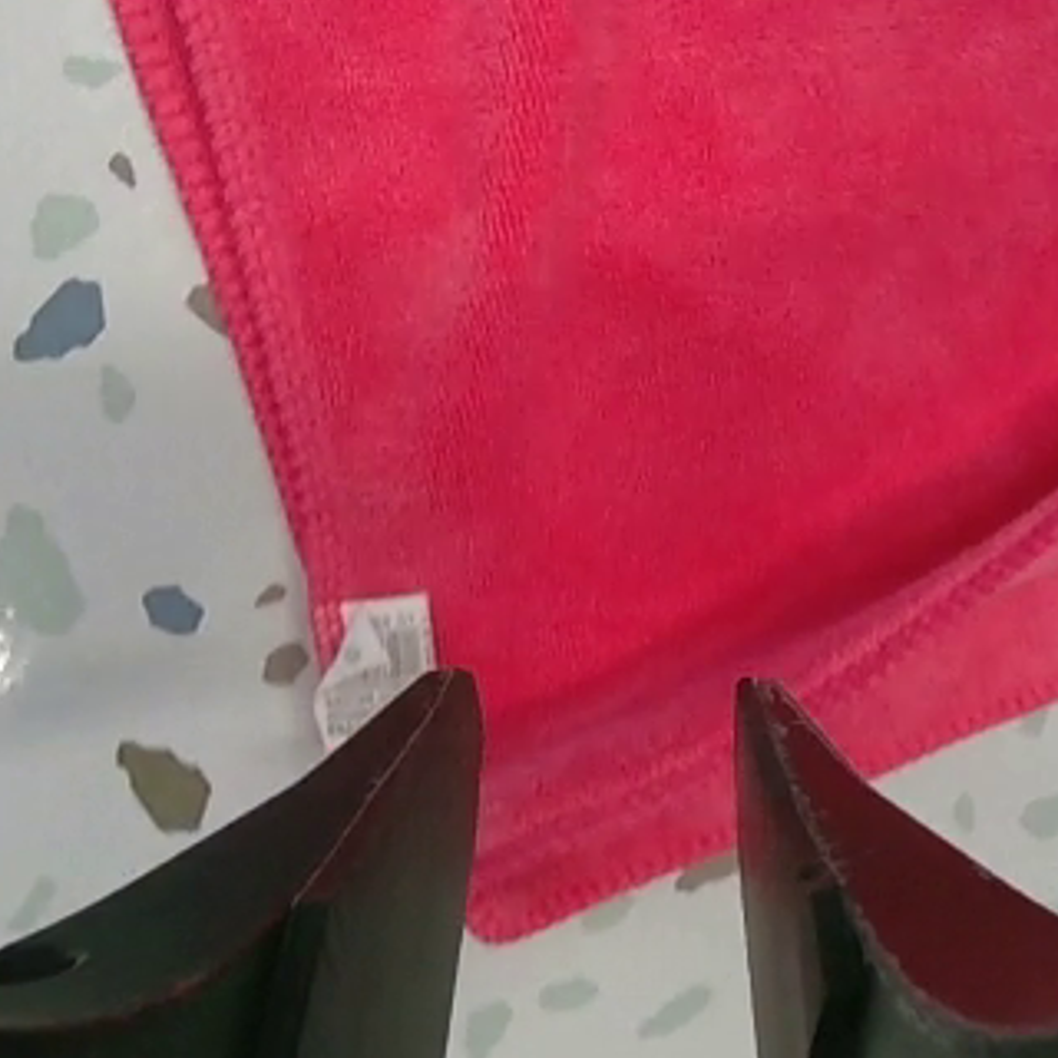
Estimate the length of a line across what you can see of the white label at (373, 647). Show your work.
Real size: about 2.6 cm
Edge pixels: (314, 699), (429, 599)
Size in the image = sqrt((429 - 314)^2 + (699 - 599)^2) = 152 px
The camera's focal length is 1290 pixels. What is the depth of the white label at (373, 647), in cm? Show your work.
Distance = focal length * real size / size in the image = 1290 * 2.6 / 152 = 22.1 cm
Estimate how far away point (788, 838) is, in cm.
9.7
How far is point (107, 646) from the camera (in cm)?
21.0
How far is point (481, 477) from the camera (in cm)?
21.9
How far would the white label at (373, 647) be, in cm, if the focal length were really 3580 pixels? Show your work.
Distance = focal length * real size / size in the image = 3580 * 2.6 / 152 = 61.2 cm
